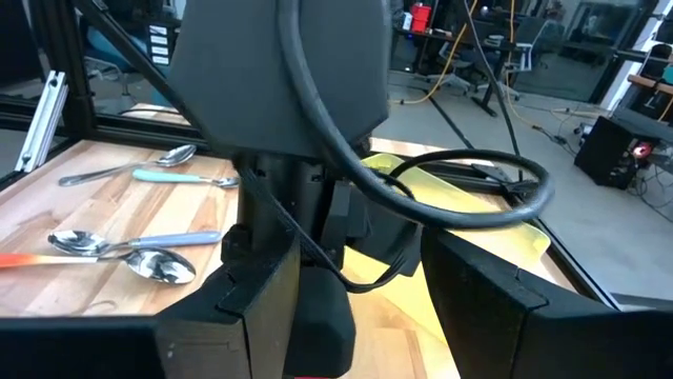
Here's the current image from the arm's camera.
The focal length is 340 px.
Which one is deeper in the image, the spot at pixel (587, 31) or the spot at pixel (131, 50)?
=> The spot at pixel (587, 31).
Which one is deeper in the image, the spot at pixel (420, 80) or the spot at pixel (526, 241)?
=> The spot at pixel (420, 80).
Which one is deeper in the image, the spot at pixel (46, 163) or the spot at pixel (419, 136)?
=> The spot at pixel (419, 136).
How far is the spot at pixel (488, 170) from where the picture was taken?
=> 64.6 cm.
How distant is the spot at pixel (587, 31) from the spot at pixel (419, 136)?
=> 317.0 cm.
